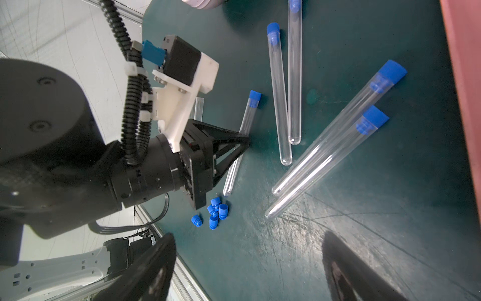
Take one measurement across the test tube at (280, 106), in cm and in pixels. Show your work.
Actual size ≈ 16.9 cm
Endpoints: (272, 22), (286, 165)
Size in pixels = √((286 − 272)² + (165 − 22)²) = 144 px
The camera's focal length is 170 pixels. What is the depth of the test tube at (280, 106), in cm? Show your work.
Distance = focal length × actual size / size in pixels = 170 × 16.9 / 144 = 20.0 cm
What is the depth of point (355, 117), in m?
0.154
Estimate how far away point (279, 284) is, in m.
0.209
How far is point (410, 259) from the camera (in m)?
0.128
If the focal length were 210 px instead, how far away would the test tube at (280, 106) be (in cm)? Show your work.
Distance = focal length × actual size / size in pixels = 210 × 16.9 / 144 = 24.6 cm
